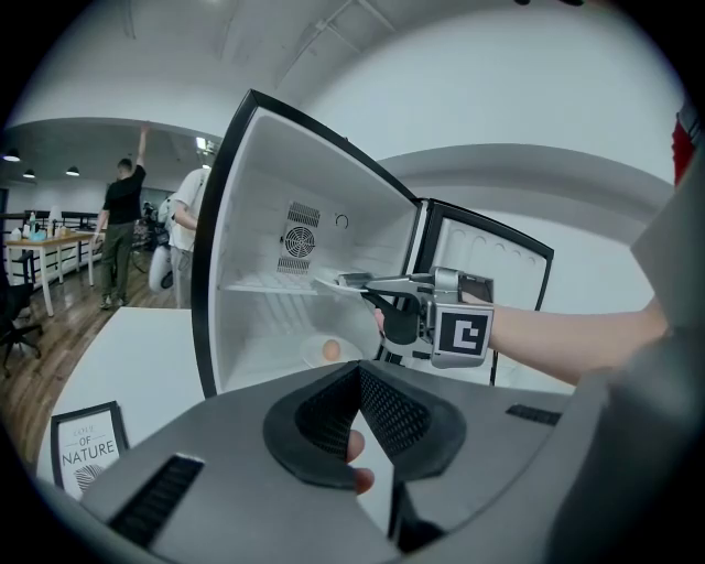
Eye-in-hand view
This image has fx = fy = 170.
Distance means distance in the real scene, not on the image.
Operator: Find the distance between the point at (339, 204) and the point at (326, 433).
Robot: roughly 51.2 centimetres
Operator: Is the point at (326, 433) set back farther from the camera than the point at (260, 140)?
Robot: Nope
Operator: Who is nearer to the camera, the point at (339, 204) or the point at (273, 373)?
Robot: It's the point at (273, 373).
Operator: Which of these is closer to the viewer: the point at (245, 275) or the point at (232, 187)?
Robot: the point at (232, 187)
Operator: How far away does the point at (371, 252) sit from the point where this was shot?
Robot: The point at (371, 252) sits about 47.6 centimetres away.
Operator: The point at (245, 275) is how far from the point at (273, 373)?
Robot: My estimate is 20.1 centimetres.
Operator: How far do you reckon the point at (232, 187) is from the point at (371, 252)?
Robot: The distance is about 37.5 centimetres.
